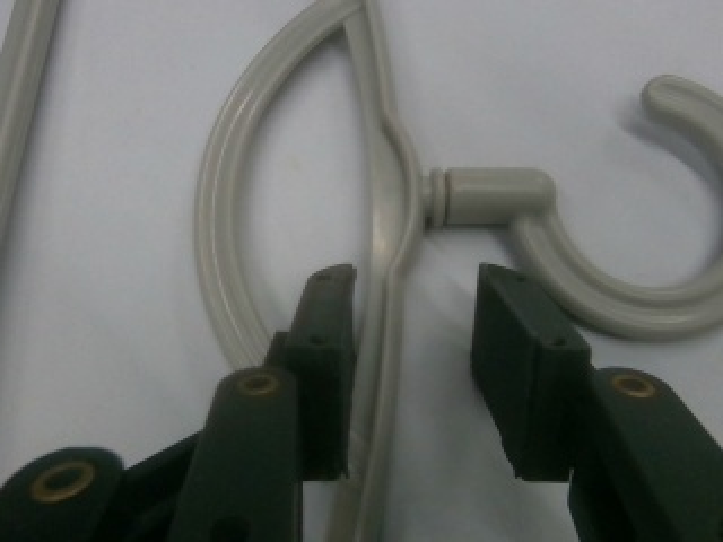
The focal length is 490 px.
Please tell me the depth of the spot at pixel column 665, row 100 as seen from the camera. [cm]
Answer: 12.1cm
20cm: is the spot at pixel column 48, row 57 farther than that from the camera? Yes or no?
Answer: No
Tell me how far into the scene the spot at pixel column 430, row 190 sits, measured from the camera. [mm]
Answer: 113mm
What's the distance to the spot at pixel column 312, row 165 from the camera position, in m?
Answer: 0.125m
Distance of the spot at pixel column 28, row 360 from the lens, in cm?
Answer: 11.4cm
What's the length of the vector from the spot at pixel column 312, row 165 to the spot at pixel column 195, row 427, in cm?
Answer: 6.8cm
